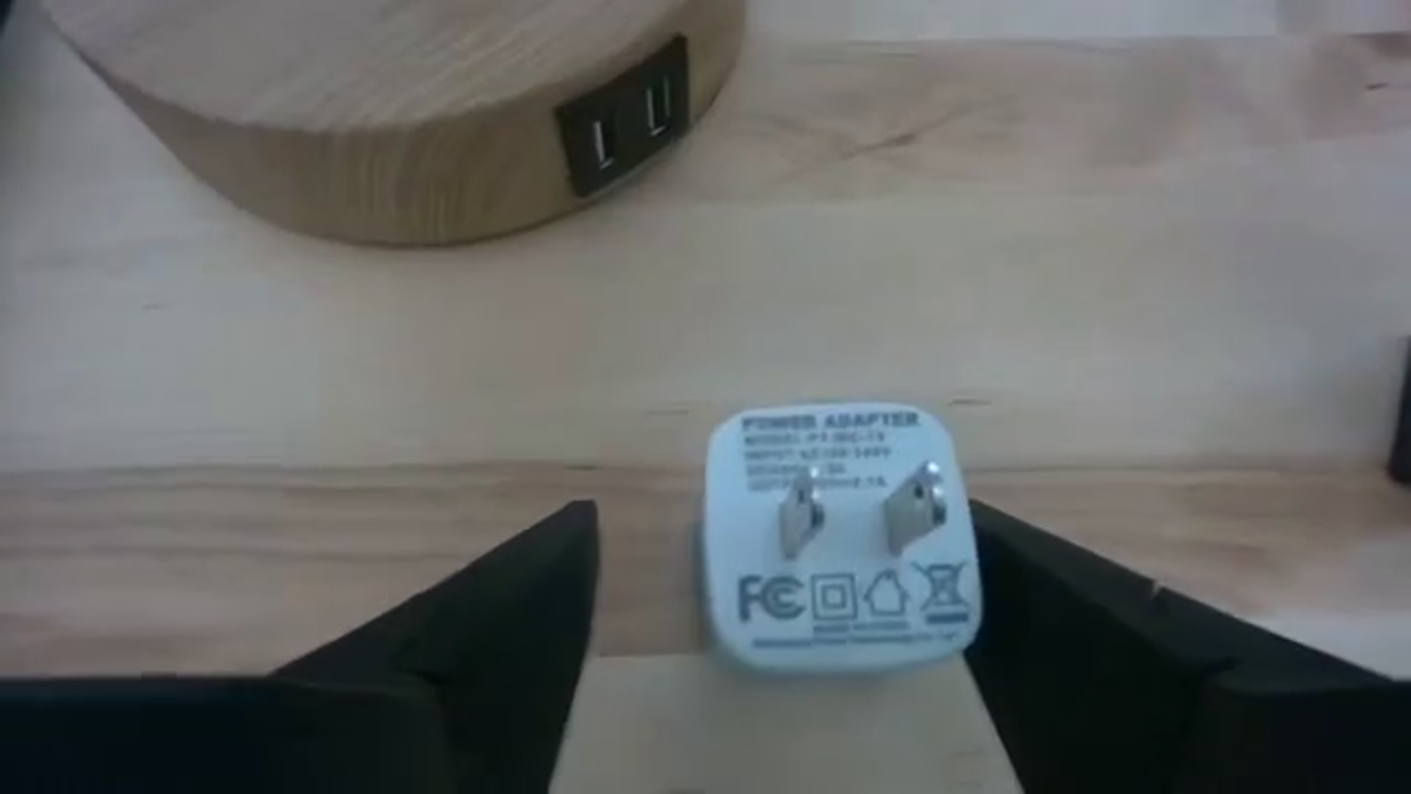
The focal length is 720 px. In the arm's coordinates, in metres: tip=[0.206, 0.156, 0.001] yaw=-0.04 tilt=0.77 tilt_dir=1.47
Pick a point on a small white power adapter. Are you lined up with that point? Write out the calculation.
Small white power adapter: pixel (841, 530)
Where the gripper would land if lowered vertically: (776, 528)
Gap right in the image: about 0.004 m
Gap up in the image: about -0.007 m
Image right, in the arm's axes = (cos(yaw), sin(yaw)) = (cos(-0.04), sin(-0.04)) = (0.999, -0.040)
Image up, in the arm's axes = (-sin(yaw), cos(yaw)) = (0.040, 0.999)
Move = gap right * image right + gap up * image up = 0.004 * (0.999, -0.040) + (-0.007) * (0.040, 0.999) = (0.004, -0.007) m
Target = tip + move = (0.206, 0.156) + (0.004, -0.007) = (0.210, 0.149) m
Length of the move = sqrt(0.004^2 + (-0.007)^2) = 0.008 m
Lined up (within 0.02 m)? 0.008 < 0.02, so yes
